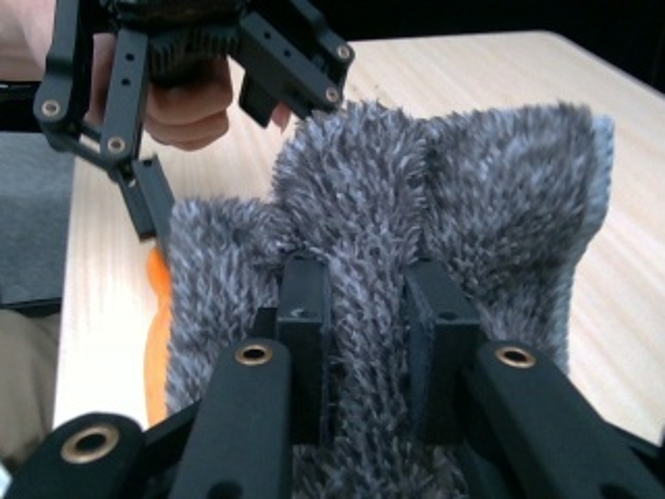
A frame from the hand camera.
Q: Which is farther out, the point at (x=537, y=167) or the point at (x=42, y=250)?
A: The point at (x=42, y=250)
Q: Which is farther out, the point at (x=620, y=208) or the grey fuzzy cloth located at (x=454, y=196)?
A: The point at (x=620, y=208)
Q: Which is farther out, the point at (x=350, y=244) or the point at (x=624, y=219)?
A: The point at (x=624, y=219)
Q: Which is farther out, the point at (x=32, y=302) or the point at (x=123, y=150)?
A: The point at (x=32, y=302)
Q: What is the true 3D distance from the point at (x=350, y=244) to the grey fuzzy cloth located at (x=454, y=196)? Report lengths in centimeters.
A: Approx. 2.3 centimetres
